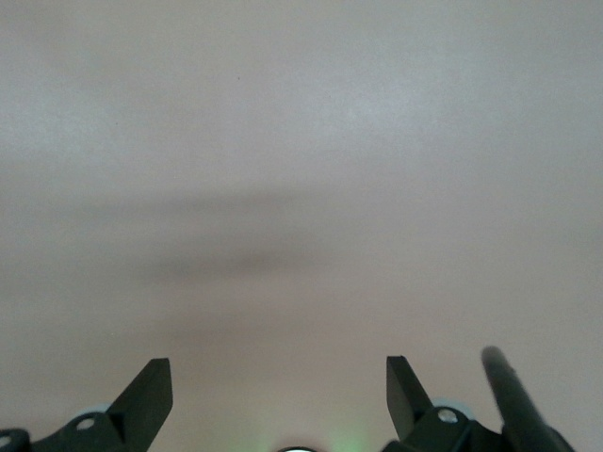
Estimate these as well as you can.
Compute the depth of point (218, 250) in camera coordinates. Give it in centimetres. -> It's about 61 cm away.
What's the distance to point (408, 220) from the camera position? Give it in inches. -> Maybe 23 in.
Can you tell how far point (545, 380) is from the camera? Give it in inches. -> About 26 in from the camera.
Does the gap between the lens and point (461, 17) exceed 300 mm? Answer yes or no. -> yes
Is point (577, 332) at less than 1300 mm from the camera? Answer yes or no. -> yes
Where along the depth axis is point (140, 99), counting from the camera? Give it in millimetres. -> About 559 mm from the camera.
